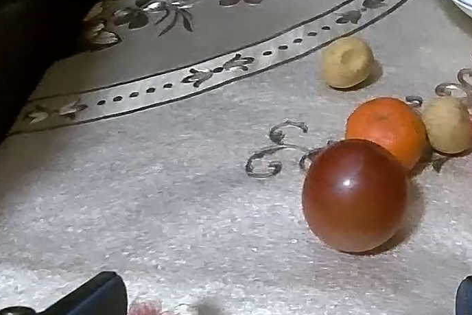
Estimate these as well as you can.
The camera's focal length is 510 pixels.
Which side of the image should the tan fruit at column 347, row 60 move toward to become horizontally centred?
Left

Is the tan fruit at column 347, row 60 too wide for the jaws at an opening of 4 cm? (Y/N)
N

